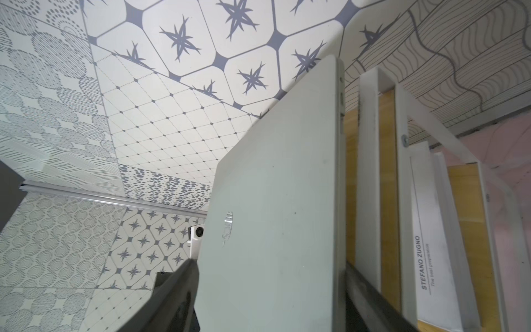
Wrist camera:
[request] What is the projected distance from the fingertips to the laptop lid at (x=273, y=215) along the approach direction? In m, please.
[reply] 0.051
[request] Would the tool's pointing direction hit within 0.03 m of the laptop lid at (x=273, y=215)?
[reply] yes
